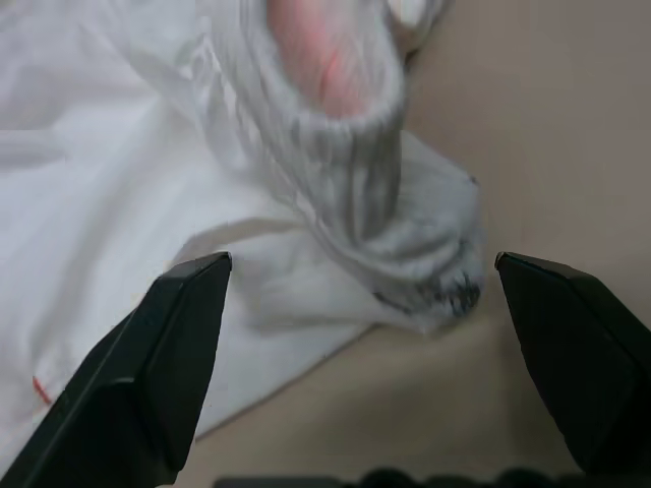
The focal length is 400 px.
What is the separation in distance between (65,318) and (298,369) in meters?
0.08

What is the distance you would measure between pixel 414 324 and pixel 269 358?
0.04 m

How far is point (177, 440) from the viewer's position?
0.07 m

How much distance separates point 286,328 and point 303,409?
0.02 m

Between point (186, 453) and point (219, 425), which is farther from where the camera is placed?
point (219, 425)

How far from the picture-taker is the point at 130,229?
133 millimetres

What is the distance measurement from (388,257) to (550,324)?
0.120 feet

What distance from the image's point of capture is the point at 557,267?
0.276ft

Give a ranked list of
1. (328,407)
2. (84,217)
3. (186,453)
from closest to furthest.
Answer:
(186,453), (328,407), (84,217)

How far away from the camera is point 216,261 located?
0.09 meters

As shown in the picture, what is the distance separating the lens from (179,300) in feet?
0.23

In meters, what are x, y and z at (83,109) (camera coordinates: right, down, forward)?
(-0.104, -0.060, 0.172)

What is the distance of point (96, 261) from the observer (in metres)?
0.13

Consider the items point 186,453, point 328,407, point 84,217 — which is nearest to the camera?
point 186,453

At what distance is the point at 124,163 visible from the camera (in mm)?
143

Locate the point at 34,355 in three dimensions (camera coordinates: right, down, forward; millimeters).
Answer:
(-93, 35, 126)

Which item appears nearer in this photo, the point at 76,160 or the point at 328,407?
the point at 328,407

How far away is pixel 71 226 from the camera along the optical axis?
143 mm

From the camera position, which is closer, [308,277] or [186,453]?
[186,453]

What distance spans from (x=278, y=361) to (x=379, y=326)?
3.0 centimetres

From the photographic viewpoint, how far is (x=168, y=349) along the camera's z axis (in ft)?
0.21

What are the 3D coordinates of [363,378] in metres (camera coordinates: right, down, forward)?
(0.010, 0.034, 0.103)
